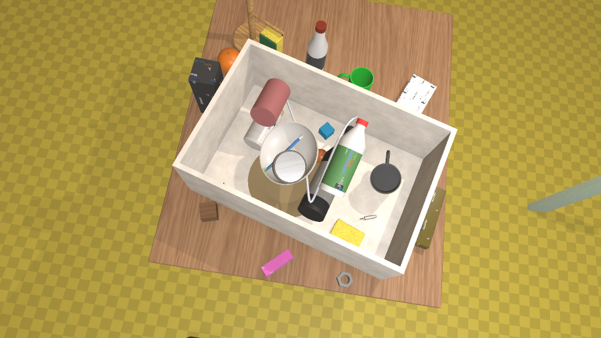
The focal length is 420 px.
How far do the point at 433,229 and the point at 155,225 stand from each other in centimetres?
145.4

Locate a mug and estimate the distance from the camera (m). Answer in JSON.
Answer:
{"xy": [270, 102], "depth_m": 1.100}

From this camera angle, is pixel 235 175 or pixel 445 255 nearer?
pixel 235 175

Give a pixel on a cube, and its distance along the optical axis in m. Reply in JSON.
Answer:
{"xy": [208, 211], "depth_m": 1.151}

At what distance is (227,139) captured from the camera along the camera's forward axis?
49.72 inches

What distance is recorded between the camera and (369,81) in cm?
127.8

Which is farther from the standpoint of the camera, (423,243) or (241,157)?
(241,157)

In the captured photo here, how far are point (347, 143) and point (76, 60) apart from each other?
6.595ft

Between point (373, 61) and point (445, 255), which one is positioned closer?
point (373, 61)

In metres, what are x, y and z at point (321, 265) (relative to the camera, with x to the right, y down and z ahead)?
(0.059, 0.268, 1.167)

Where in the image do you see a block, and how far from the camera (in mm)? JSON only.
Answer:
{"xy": [326, 131], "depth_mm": 1253}

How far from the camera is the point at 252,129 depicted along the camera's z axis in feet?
3.953

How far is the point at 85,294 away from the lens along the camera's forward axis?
199.7 cm

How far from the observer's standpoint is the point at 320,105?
125.8 cm

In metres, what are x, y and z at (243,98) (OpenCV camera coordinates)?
(-0.175, -0.215, 1.274)

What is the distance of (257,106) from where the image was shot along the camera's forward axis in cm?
109.2

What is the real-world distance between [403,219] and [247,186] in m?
0.452

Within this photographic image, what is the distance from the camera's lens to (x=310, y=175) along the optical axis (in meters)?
1.235

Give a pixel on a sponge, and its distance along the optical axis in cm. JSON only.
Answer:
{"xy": [347, 233], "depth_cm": 117.0}

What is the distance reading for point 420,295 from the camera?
1.156 m

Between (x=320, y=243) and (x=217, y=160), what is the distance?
405 mm
